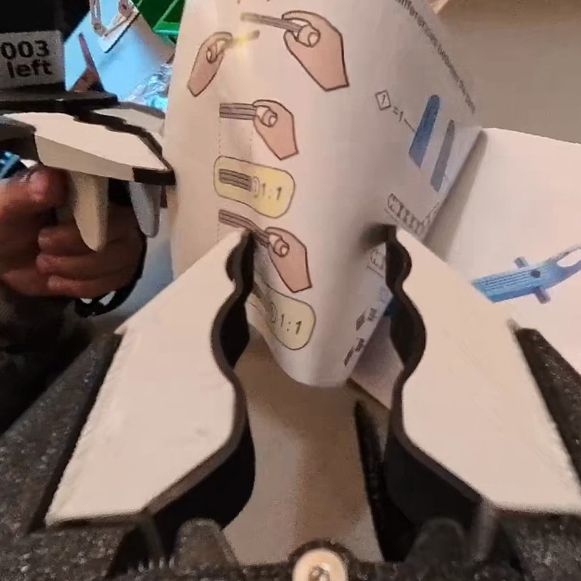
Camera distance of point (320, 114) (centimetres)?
13.7 cm
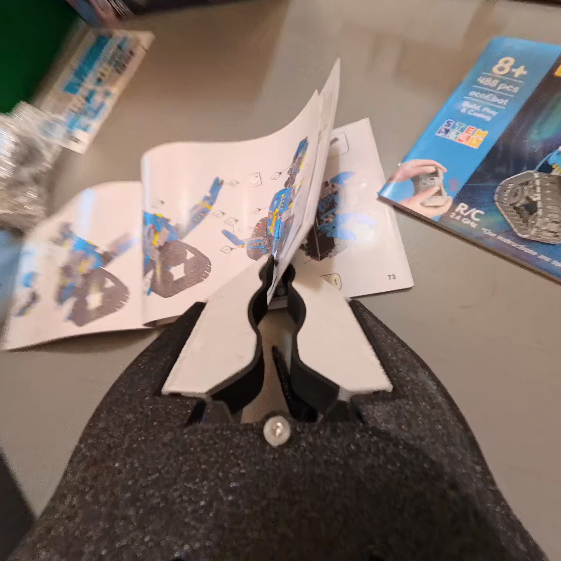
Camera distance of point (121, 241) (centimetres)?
21.2 cm
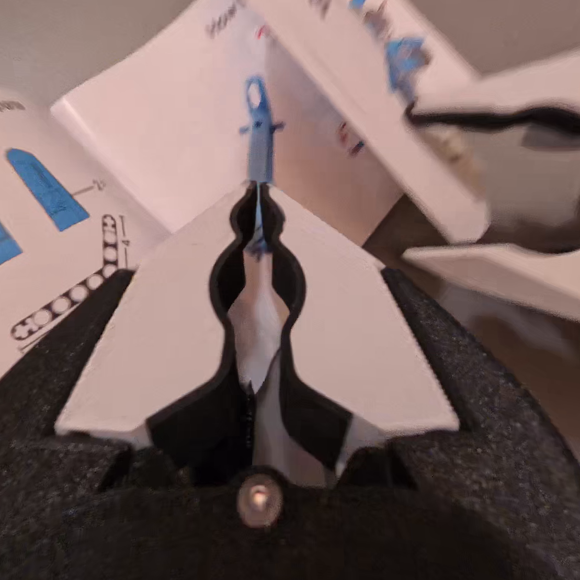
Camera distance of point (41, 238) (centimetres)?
11.2 cm
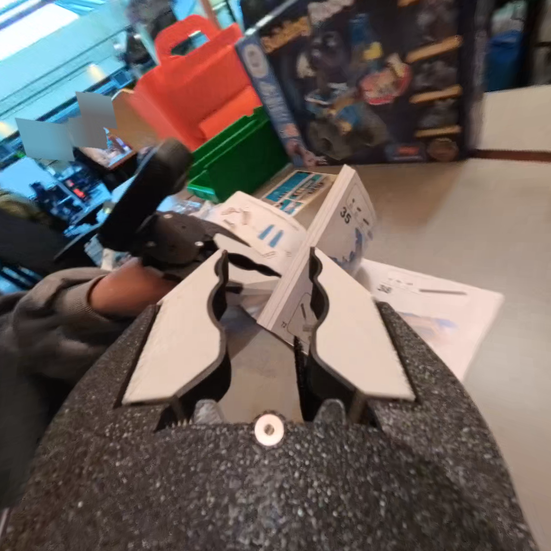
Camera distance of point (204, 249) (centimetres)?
25.7 cm
